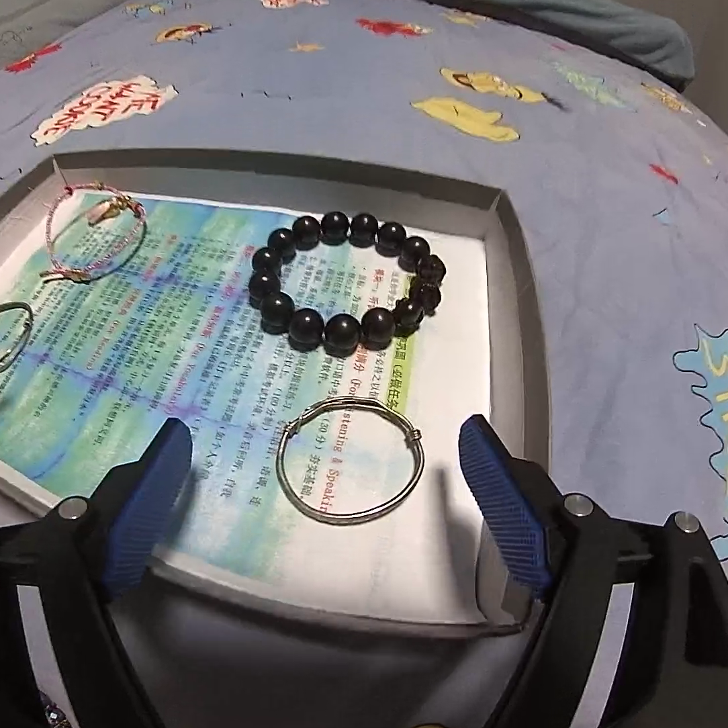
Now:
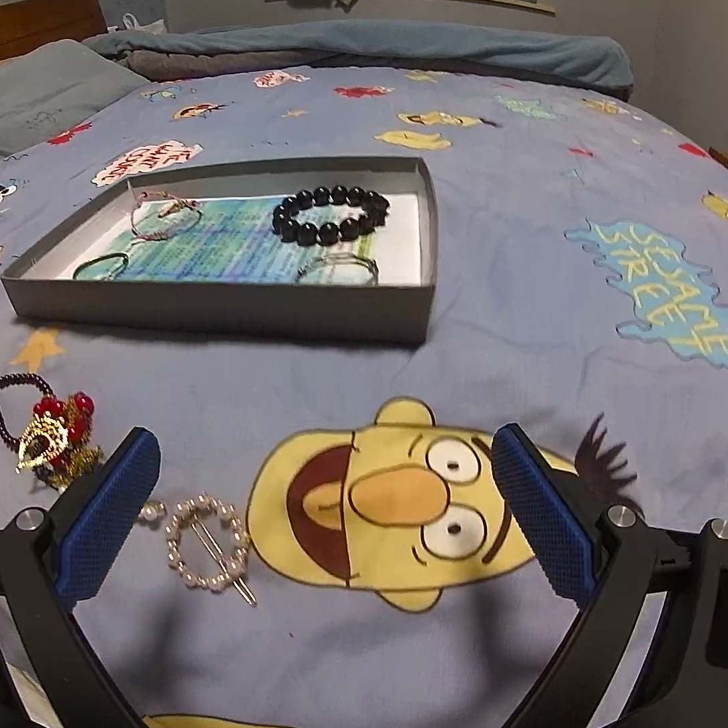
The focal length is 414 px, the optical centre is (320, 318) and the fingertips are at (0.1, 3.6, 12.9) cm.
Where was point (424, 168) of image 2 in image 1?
[508, 211]
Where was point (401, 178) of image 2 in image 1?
[465, 214]
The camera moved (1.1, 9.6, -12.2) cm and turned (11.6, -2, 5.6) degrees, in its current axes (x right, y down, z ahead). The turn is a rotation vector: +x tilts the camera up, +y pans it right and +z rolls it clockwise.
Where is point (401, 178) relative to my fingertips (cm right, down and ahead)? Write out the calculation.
In image 1: (465, 214)
Lens distortion: small
Corrected for the turn = (465, 214) rotated by (-11.6, 2, -5.6) degrees = (470, 285)
Disparity in y = 285 - 178 = 107 px
Pixels from centre = 285 - 318 = -33 px
Depth = (focal length · move down - pixels from centre · move ahead) / disparity = (414 · 9.6 - (-33) · (-12.2)) / 107 = (3974.4 - 402.6) / 107 = 3571.8 / 107 = 33.4 cm
Right of the camera ≈ 6.9 cm
Down from the camera ≈ -11.9 cm
Offset = (right, down, depth) - fingertips = (6.9, -11.9, 33.4) - (0.1, 3.6, 12.9) = (6.8, -15.5, 20.5) cm
Would closing now pinch that exact spot? no
